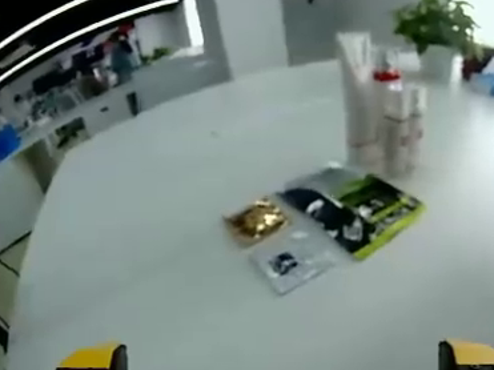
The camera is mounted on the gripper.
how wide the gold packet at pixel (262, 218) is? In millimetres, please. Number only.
63
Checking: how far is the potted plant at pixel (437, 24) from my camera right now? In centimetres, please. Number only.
66.3
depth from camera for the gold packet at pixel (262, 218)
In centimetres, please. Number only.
32.9
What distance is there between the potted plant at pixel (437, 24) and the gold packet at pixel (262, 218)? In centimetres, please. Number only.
95.1
